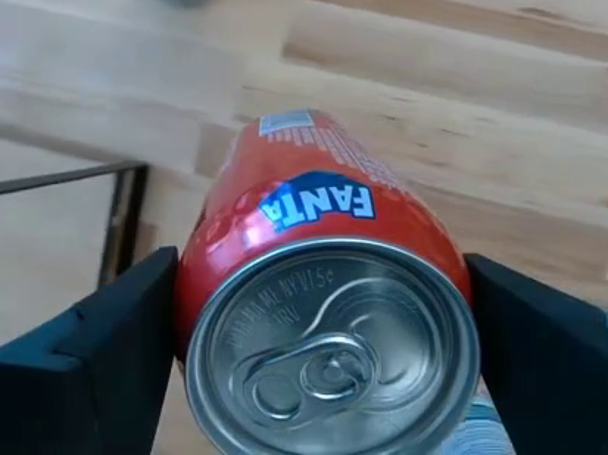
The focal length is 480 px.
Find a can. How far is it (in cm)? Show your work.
Location: (327, 351)
Edge pixels: (177, 282), (468, 282)
Size in the image = 468 - 177 = 291 px
Actual size ≈ 5.5 cm
Depth = focal length · actual size / size in the image = 480 · 5.5 / 291 = 9.1 cm
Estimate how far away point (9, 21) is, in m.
0.353
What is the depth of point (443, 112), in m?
0.316
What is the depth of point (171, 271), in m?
0.094
